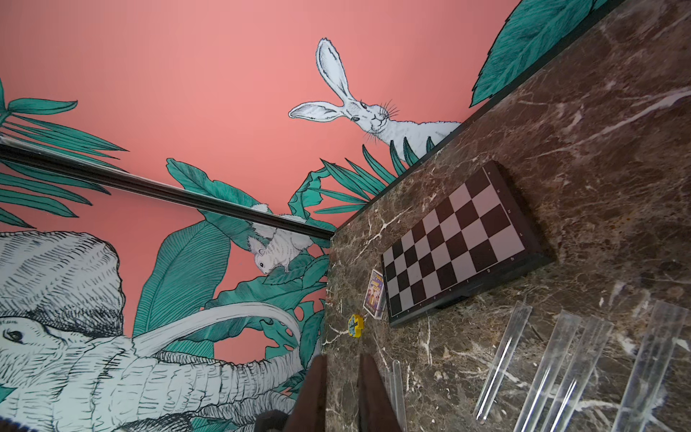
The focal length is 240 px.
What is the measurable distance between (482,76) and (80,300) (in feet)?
3.277

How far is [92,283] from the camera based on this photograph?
62.6 cm

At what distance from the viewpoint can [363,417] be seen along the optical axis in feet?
0.227

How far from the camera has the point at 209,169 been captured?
0.688 metres

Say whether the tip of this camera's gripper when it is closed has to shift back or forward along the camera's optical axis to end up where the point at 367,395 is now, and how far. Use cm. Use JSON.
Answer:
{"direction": "back", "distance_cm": 2.7}

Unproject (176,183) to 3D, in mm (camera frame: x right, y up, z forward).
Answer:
(-521, 114, 758)

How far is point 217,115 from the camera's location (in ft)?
1.715

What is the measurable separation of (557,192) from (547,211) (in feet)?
0.073

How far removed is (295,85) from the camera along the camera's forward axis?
1.463 ft

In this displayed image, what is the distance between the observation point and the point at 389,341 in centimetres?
49.2

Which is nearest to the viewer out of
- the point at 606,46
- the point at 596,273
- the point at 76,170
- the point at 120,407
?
the point at 596,273

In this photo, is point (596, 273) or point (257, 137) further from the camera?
point (257, 137)

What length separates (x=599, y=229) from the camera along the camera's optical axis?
0.243m

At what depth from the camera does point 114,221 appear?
694mm

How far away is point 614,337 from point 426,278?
210 millimetres

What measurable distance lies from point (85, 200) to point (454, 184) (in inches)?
37.69

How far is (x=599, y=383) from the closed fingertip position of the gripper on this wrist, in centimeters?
27.8

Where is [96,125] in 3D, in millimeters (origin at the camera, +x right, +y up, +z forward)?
(-590, 216, 580)

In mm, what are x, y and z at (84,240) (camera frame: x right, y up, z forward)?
(-694, -46, 649)

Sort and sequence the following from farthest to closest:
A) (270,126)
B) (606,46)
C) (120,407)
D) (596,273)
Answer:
1. (120,407)
2. (270,126)
3. (606,46)
4. (596,273)

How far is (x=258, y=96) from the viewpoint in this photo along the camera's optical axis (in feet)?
1.547

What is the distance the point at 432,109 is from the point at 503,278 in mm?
310

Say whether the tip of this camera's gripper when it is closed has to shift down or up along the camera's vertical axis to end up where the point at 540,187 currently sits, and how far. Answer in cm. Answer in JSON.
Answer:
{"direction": "up", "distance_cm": 9.1}

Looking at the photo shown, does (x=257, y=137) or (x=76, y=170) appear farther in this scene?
(x=76, y=170)

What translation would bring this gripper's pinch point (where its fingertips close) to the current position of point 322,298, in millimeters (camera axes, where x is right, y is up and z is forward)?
(-72, -211, 796)

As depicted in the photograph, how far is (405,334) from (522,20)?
0.488 m

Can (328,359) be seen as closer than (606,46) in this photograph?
No
